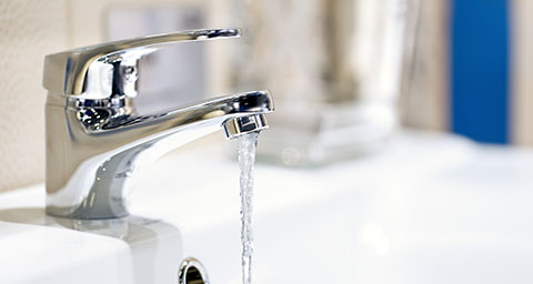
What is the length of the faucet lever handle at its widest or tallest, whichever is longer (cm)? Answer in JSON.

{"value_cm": 12.6}

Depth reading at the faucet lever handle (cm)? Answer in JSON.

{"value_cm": 67.5}

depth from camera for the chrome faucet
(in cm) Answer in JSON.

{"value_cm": 67.1}

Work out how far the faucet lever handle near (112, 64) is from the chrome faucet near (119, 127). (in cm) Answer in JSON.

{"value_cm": 3.9}

